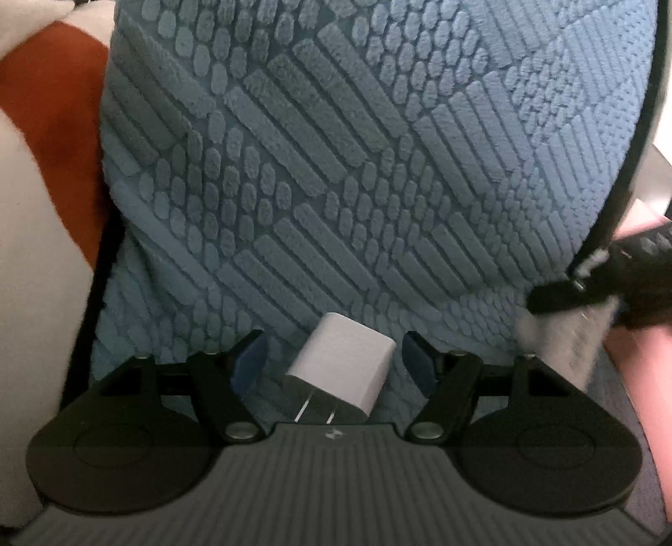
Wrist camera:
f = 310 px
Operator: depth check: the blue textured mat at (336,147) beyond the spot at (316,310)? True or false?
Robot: false
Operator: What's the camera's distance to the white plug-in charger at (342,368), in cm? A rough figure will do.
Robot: 14 cm
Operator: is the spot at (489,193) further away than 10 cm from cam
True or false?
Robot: true
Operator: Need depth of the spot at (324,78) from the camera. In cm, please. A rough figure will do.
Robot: 12 cm
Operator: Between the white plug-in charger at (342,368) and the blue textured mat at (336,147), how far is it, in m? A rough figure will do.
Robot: 0.10 m
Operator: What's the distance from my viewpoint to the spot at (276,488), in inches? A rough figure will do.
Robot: 2 in
